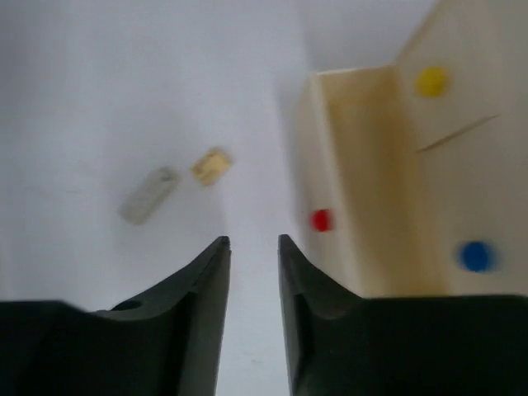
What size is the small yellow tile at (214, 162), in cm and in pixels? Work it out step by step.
Real size: about 3.4 cm
Endpoints: (198, 179), (224, 153)
Size in pixels = sqrt((224 - 198)^2 + (179 - 153)^2) = 37 px
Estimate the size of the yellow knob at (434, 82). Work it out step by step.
Real size: about 2.0 cm
Endpoints: (416, 82), (448, 82)
Size in pixels = 448 - 416 = 32 px
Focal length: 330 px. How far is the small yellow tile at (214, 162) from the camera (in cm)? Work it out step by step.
Depth = focal length * real size / size in pixels = 330 * 3.4 / 37 = 30.3 cm
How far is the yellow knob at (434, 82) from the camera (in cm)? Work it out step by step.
Depth = focal length * real size / size in pixels = 330 * 2.0 / 32 = 20.6 cm
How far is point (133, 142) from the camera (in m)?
0.312
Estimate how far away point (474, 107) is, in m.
0.177
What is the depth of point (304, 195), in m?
0.314
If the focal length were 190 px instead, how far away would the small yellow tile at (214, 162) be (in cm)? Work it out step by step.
Depth = focal length * real size / size in pixels = 190 * 3.4 / 37 = 17.5 cm
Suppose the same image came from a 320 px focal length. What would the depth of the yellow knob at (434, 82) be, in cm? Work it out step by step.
Depth = focal length * real size / size in pixels = 320 * 2.0 / 32 = 20.0 cm
